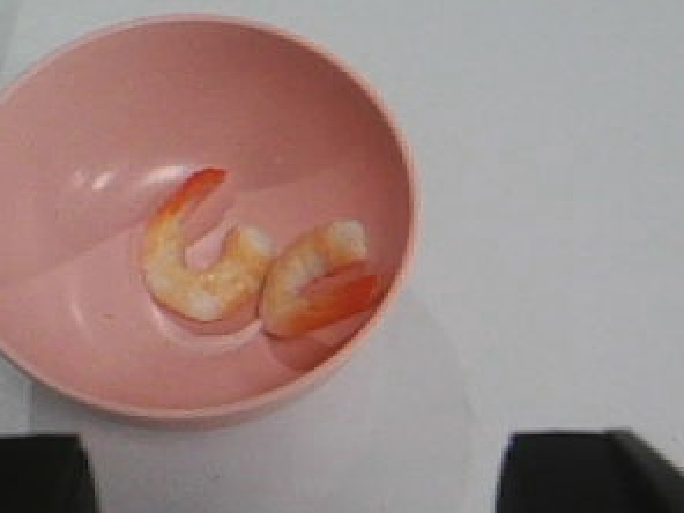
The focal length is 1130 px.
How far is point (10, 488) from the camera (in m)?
0.10
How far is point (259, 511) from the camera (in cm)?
34.3
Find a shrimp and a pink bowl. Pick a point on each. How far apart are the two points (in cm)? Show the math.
Shrimp: pixel (301, 301), depth ~ 35.5 cm
Pink bowl: pixel (151, 100), depth ~ 37.3 cm
Gap in the image plane ~ 8.1 cm
Depth gap = 37.3 - 35.5 = 1.8 cm
Straight-line distance = sqrt(gap in the image plane**2 + depth gap**2) = sqrt(8.1**2 + 1.8**2) = 8.3 cm
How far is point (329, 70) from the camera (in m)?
0.35
